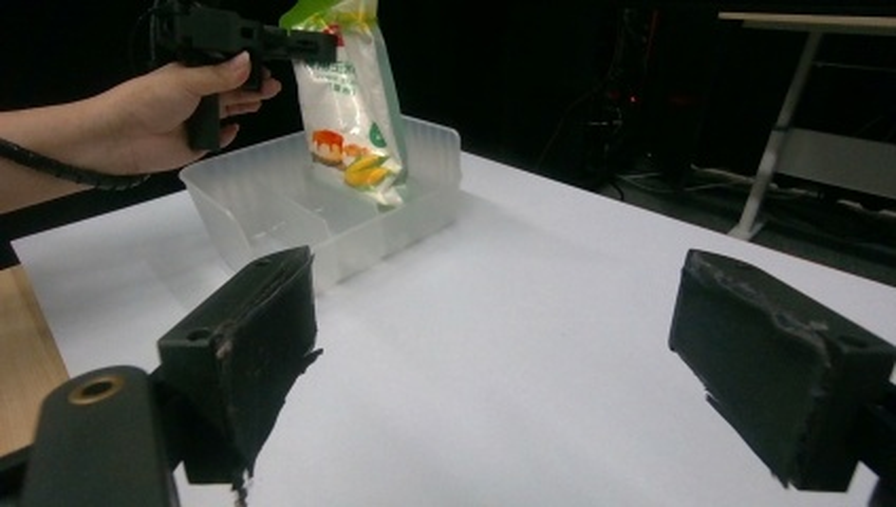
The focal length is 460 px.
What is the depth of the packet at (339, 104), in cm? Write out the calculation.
Physical size ≈ 9.0 cm
Edge pixels: (302, 113), (395, 93)
Size in pixels = √((395 - 302)² + (113 - 93)²) = 95 px
Depth = focal length × physical size / size in pixels = 460 × 9.0 / 95 = 43.6 cm
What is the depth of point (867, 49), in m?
1.346
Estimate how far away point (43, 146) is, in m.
0.325
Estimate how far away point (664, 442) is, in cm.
26.6
